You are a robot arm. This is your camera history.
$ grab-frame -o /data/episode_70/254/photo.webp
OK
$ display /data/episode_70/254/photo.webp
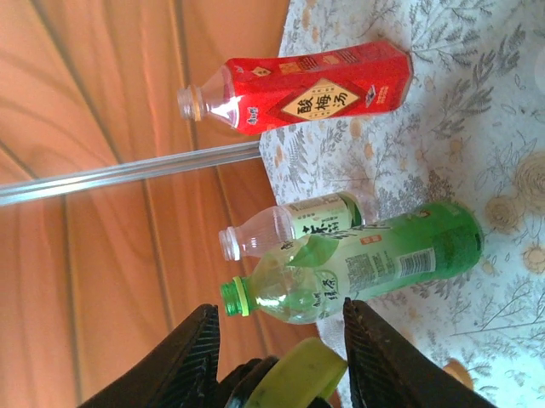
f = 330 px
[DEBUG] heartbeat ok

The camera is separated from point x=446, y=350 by 14.0 inches.
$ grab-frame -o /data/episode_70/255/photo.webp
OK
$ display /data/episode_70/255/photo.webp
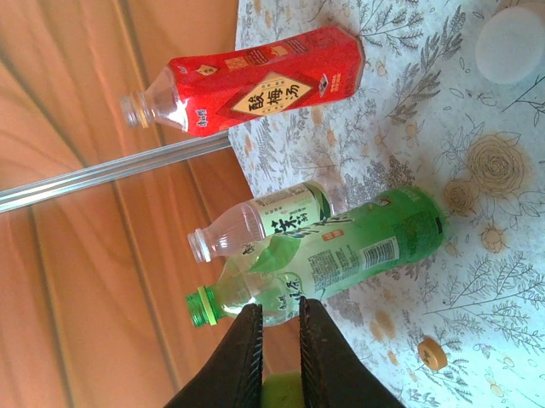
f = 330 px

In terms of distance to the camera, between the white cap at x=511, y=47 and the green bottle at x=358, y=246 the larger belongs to the green bottle.
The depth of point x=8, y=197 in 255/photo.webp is 32.4 inches.
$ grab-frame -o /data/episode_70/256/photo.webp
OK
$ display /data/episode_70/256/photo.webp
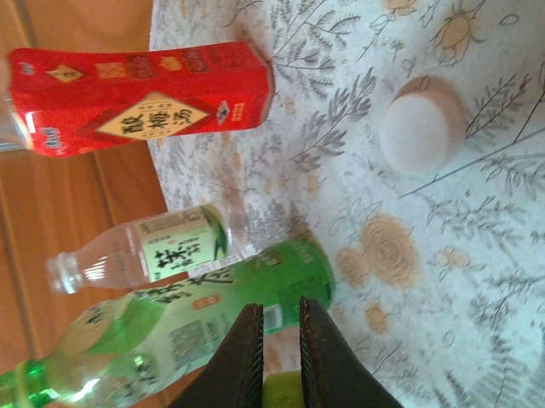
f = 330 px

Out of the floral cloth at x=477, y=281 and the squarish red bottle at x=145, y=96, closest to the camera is the floral cloth.
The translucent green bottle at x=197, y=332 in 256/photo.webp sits 8.3 inches from the camera.
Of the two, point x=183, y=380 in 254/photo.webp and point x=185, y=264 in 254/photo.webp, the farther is point x=185, y=264 in 254/photo.webp.
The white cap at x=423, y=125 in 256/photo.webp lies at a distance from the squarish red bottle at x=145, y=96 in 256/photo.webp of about 6.7 inches.
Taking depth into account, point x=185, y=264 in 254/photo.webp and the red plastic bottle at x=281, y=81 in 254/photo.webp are 26.6 inches apart.
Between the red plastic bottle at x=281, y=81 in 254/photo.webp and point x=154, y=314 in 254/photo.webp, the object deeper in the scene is point x=154, y=314 in 254/photo.webp.
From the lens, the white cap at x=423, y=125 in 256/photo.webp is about 5.8 inches away.
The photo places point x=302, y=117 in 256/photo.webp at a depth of 9.6 inches.
